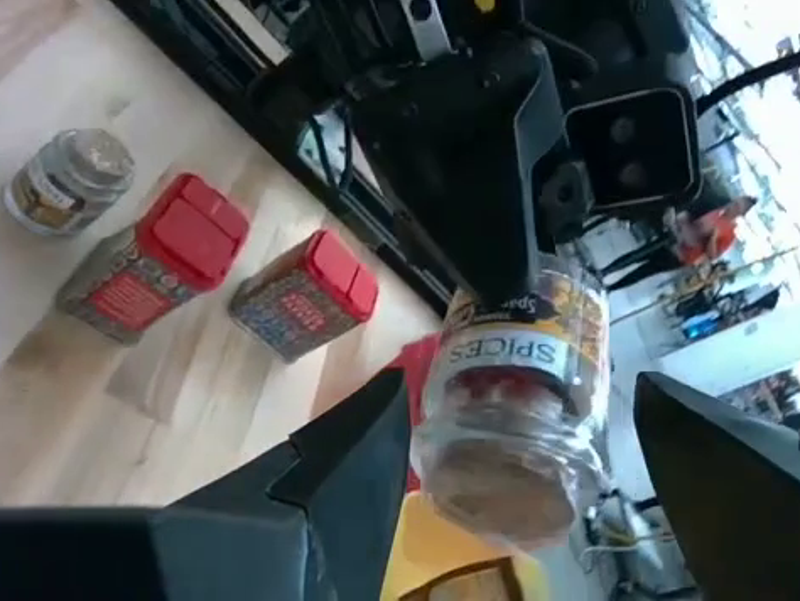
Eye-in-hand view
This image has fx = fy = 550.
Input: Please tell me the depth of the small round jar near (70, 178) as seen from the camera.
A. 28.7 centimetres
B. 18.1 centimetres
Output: A. 28.7 centimetres
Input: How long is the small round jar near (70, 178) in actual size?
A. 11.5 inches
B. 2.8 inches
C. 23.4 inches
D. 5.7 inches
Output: B. 2.8 inches
